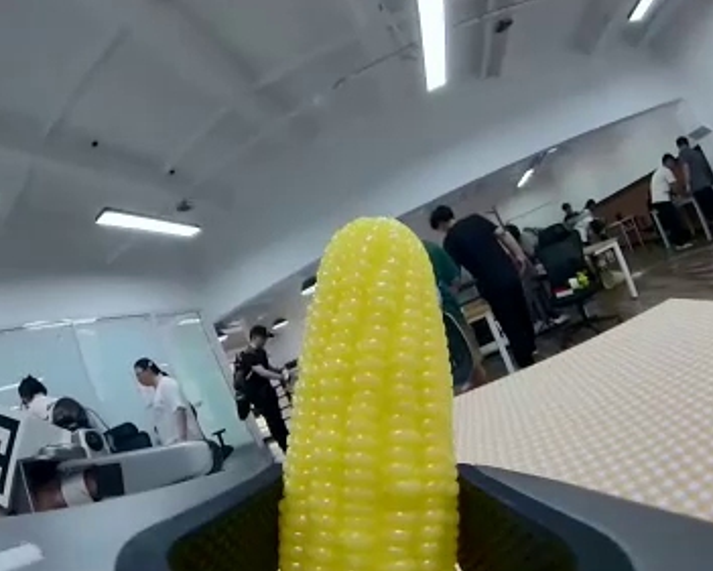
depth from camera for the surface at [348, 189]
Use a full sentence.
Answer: From the lens, the surface at [348, 189] is about 13.7 ft away.
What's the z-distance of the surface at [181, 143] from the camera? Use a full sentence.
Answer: The depth of the surface at [181, 143] is 10.1 ft.
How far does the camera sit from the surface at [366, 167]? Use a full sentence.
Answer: The estimated depth of the surface at [366, 167] from the camera is 13.4 ft.
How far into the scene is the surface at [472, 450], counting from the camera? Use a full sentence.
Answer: The camera's distance to the surface at [472, 450] comes out to 1.7 ft.
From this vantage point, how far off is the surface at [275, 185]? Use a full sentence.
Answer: In camera coordinates, the surface at [275, 185] has a depth of 14.6 ft.
